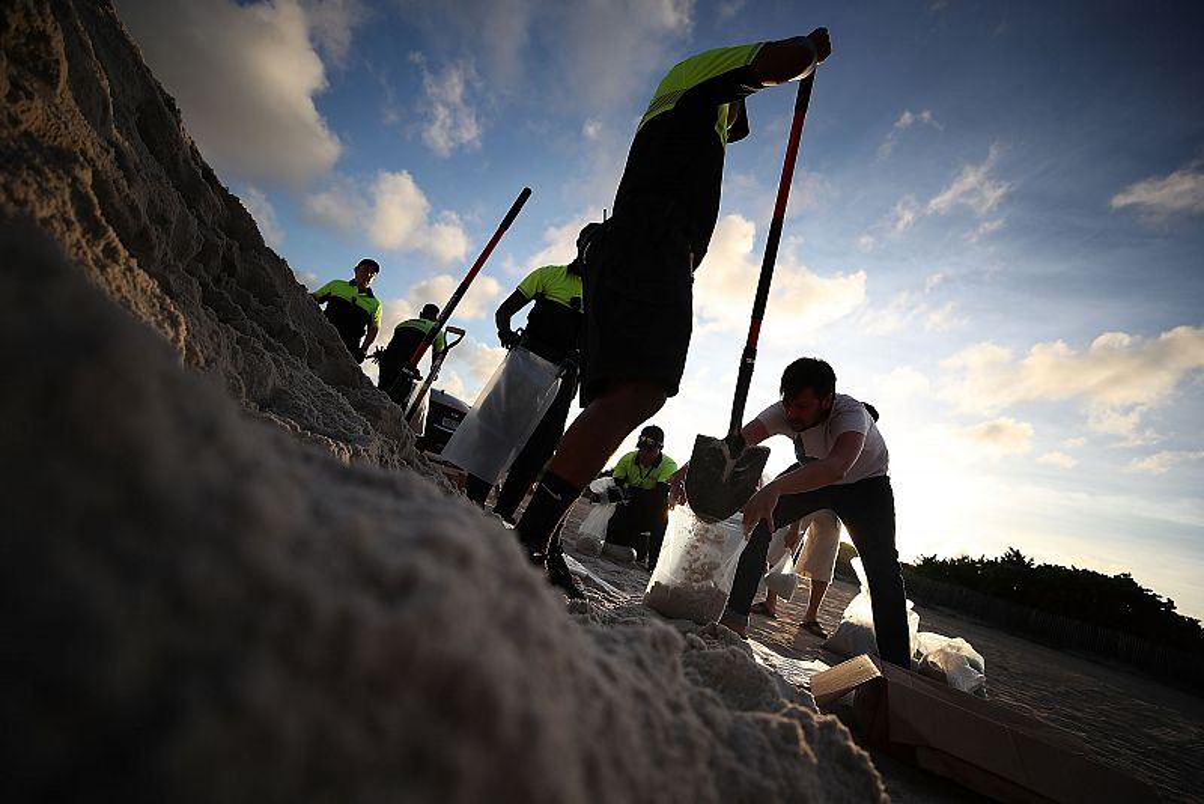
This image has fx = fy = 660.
Width-wise, the man in white shirt at [831, 490] comes in at 0.51 meters.
The man in white shirt at [831, 490] has a depth from the camera of 2.35 meters.
The maximum extent of the long-handled shovel at [729, 455] is roughly 1.45 meters.
Between the plastic sack at [504, 414] and the long-handled shovel at [729, 455], the one lying at greater depth is the plastic sack.
